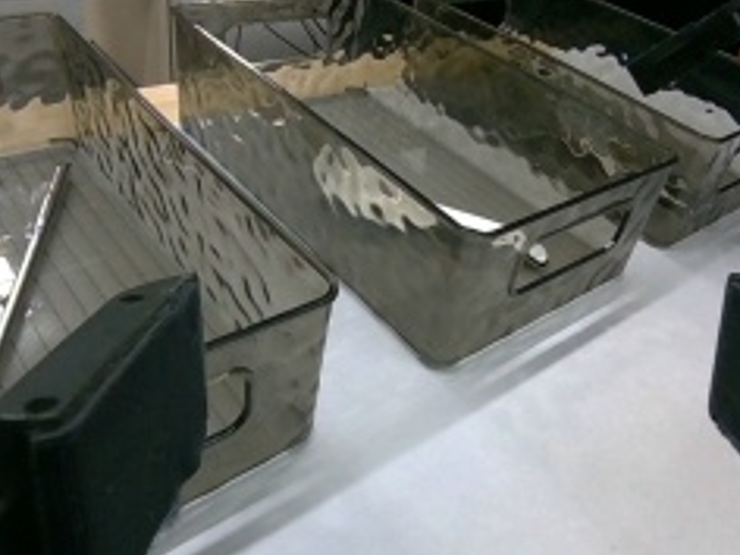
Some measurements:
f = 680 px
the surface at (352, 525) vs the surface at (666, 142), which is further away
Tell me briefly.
Probably the surface at (666, 142).

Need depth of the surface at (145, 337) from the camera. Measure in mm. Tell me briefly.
It's roughly 82 mm from the lens.

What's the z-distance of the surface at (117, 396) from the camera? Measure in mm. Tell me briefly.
74 mm or so.

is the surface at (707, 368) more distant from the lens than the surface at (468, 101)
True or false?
False.

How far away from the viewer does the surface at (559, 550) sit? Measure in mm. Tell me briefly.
That's 244 mm.

